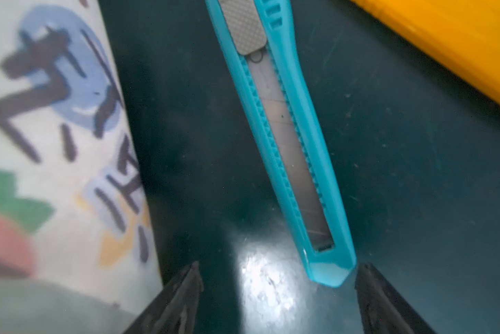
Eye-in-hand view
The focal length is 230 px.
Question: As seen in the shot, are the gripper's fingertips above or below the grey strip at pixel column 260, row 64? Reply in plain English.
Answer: In the shot, the gripper's fingertips are below the grey strip at pixel column 260, row 64.

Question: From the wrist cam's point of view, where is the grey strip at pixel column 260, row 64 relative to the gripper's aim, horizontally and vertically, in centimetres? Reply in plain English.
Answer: Correction is 0.5 centimetres to the left and 7.4 centimetres up.

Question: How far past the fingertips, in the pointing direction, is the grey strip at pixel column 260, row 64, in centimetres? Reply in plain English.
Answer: About 3.7 centimetres.

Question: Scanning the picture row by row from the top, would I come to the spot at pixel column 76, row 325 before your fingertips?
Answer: No.

